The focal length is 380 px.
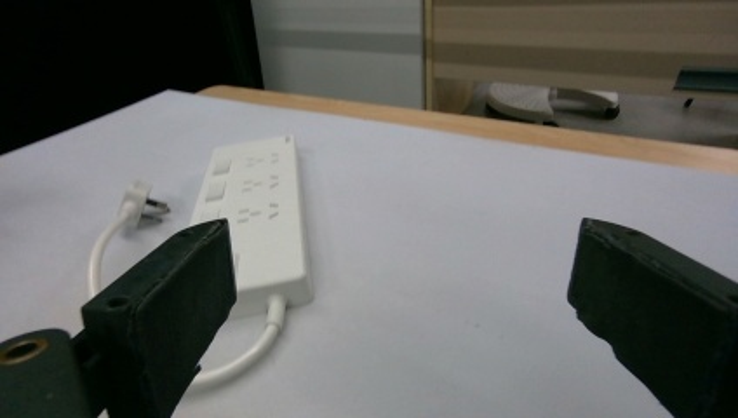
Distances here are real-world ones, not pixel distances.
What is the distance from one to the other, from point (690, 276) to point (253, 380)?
7.84 inches

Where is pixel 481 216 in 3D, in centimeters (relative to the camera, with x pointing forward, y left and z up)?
(30.0, -9.0, -0.6)

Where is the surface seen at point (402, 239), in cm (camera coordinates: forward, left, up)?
(28.7, -2.6, -2.3)

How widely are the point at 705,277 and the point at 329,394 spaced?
17.2cm

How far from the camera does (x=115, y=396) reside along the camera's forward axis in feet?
0.201

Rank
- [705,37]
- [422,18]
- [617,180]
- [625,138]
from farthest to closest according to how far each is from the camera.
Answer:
[422,18] > [705,37] > [625,138] > [617,180]

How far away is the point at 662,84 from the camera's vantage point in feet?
3.815

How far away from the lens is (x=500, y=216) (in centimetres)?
29.8

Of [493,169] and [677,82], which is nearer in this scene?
[493,169]

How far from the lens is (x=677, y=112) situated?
175.3 cm

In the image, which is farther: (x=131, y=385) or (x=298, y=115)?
(x=298, y=115)

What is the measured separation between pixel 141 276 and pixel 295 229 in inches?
7.98

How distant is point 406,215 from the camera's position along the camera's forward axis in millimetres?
312

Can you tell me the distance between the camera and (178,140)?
0.481 meters

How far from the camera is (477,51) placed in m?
1.389

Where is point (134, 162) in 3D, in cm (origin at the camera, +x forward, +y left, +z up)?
(43.9, 27.3, 5.4)

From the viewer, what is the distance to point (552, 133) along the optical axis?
1.448 ft

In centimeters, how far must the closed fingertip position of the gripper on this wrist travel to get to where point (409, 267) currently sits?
15.5

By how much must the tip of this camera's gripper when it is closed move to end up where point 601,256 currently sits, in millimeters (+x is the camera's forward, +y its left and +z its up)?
(-30, -42, -4)

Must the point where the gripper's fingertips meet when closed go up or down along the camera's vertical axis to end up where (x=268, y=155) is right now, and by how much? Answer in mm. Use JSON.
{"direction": "up", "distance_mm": 58}

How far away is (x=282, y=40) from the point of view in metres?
1.736

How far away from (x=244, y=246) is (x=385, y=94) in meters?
1.480

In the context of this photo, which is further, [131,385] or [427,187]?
[427,187]

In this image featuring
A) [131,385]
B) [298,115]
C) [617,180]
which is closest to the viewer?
[131,385]

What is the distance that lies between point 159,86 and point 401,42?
0.900m

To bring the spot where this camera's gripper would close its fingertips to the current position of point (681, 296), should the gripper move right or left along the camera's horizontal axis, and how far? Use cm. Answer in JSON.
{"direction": "right", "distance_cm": 4.6}

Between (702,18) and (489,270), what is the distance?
1292 mm
